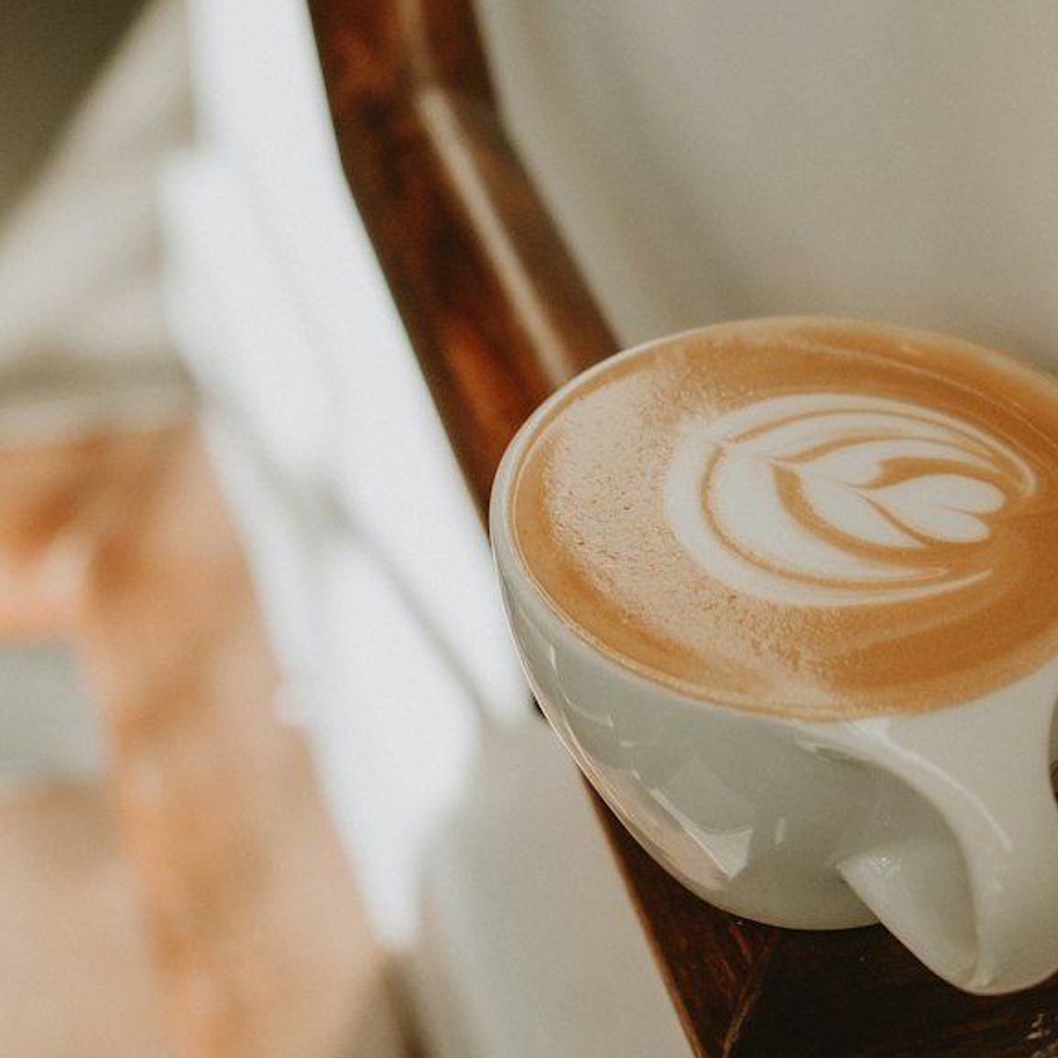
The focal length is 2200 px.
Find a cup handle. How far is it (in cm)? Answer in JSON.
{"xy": [970, 838], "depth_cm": 33.0}
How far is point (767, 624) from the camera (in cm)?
37.0
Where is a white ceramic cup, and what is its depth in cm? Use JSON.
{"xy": [842, 783], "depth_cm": 34.4}
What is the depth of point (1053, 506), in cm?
38.9
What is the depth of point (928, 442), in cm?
40.9
